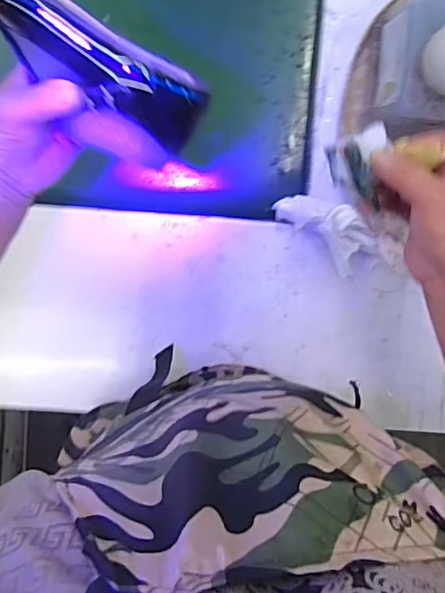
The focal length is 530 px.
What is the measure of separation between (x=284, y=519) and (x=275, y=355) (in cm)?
38.9

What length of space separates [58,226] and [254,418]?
392 mm

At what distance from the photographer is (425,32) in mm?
451

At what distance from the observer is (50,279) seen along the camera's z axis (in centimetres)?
63.6

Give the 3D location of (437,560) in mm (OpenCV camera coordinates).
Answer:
(100, 121, 259)

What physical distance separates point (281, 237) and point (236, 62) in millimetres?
262

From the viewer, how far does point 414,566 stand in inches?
9.89

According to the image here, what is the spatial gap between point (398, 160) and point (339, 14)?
0.912 ft

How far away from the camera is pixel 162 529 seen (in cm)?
24.3

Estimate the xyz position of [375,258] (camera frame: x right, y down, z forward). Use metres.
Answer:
(0.179, -0.046, 0.606)

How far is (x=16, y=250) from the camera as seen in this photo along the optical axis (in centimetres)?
62.6

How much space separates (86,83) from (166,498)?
11.48 inches

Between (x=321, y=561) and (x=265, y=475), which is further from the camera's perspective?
(x=265, y=475)

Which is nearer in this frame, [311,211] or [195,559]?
[195,559]

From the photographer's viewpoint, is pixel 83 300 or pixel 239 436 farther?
pixel 83 300

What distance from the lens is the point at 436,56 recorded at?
444 millimetres

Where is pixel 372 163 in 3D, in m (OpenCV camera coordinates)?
(0.120, -0.107, 0.406)

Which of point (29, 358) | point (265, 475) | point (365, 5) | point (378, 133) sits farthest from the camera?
point (29, 358)

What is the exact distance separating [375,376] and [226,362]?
17.9 centimetres

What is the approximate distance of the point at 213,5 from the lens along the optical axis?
646 mm

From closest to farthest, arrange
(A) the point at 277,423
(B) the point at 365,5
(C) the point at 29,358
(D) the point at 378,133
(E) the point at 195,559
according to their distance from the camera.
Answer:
1. (E) the point at 195,559
2. (A) the point at 277,423
3. (D) the point at 378,133
4. (B) the point at 365,5
5. (C) the point at 29,358

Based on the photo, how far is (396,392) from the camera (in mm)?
649

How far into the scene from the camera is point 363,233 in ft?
1.96
